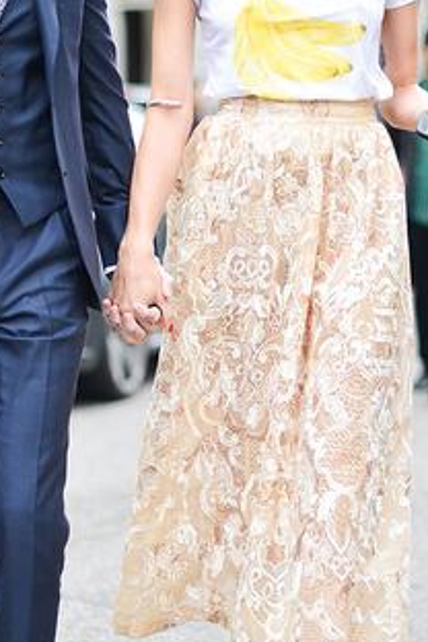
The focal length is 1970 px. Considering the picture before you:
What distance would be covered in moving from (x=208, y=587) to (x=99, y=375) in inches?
251

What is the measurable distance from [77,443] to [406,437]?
5346mm

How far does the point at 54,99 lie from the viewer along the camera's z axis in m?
3.65

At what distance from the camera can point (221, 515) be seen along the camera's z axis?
4.03m

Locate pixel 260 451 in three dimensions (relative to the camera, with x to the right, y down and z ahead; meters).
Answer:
(0.09, 0.26, 3.92)

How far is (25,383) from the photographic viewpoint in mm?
3618

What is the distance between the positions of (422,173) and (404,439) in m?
6.93

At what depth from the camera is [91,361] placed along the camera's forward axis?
10.3 meters

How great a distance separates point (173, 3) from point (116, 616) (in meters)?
1.27

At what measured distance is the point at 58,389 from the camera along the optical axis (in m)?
3.65

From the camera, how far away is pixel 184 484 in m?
4.06

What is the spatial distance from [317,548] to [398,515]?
206mm

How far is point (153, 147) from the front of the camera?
3.93 meters

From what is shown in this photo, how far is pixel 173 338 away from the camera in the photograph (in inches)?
159

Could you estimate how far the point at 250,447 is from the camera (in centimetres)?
397

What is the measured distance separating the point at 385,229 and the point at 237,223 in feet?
0.98

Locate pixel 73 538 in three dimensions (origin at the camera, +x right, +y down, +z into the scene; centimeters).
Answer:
(-50, 76, 695)

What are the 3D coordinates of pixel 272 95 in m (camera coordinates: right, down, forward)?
(0.12, -0.45, 3.90)
